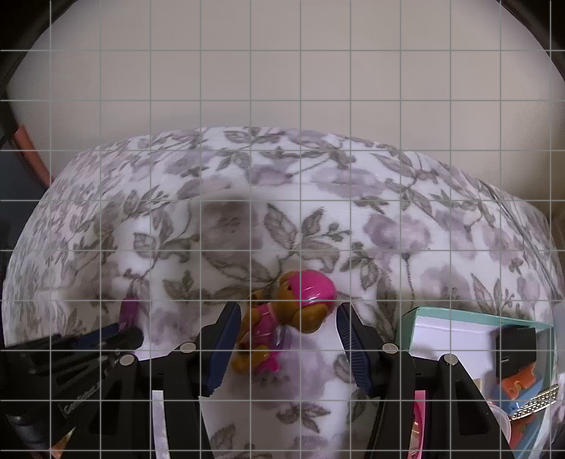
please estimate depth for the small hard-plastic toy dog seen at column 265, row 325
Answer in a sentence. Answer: Seen from the camera, the small hard-plastic toy dog seen at column 265, row 325 lies at a depth of 13.0 centimetres.
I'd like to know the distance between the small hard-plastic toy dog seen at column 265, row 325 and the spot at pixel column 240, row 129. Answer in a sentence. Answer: The estimated distance from the spot at pixel column 240, row 129 to the small hard-plastic toy dog seen at column 265, row 325 is 28.6 centimetres.
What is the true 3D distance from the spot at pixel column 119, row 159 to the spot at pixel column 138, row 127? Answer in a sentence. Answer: The distance separating the spot at pixel column 119, row 159 and the spot at pixel column 138, row 127 is roughly 10.4 centimetres.
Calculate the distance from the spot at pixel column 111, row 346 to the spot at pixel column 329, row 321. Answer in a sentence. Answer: In the real scene, the spot at pixel column 111, row 346 and the spot at pixel column 329, row 321 are separated by 16.2 centimetres, point to point.
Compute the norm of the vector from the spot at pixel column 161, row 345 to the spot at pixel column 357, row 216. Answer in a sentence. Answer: The actual distance between the spot at pixel column 161, row 345 and the spot at pixel column 357, row 216 is close to 20.7 centimetres.
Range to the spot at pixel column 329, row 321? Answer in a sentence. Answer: The camera is separated from the spot at pixel column 329, row 321 by 15.0 centimetres.
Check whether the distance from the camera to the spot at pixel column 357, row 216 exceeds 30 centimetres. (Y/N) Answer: N
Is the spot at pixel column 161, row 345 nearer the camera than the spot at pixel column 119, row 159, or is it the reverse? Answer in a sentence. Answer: When the spot at pixel column 161, row 345 and the spot at pixel column 119, row 159 are compared by distance to the camera, the closer is the spot at pixel column 161, row 345.
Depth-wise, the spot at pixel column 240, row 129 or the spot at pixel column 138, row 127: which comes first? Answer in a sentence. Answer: Between the spot at pixel column 240, row 129 and the spot at pixel column 138, row 127, the one more in the foreground is the spot at pixel column 240, row 129.
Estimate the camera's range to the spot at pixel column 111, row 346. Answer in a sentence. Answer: The camera sees the spot at pixel column 111, row 346 at a depth of 10.4 centimetres.
